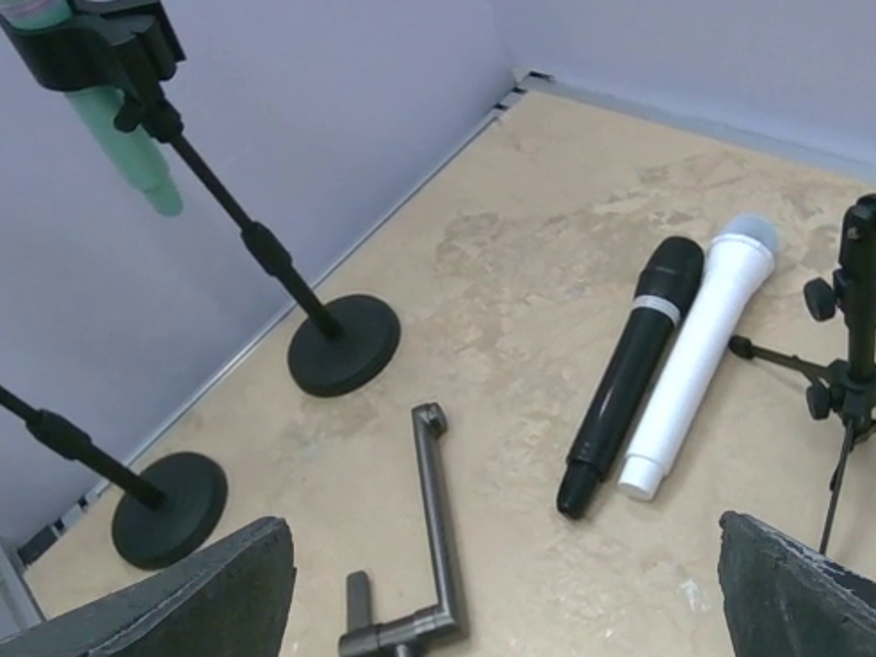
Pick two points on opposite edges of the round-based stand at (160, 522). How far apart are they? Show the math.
True size: about 10.6 cm
Endpoints: (130, 562), (210, 459)
Apparent size = sqrt((210 - 130)^2 + (562 - 459)^2) = 130 px
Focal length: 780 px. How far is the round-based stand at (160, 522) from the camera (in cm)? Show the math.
Depth = focal length * true size / apparent size = 780 * 10.6 / 130 = 63.6 cm
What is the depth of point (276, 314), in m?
0.828
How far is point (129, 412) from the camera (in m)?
0.771
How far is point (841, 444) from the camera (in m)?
0.501
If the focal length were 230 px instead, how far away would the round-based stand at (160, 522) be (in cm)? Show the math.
Depth = focal length * true size / apparent size = 230 * 10.6 / 130 = 18.8 cm
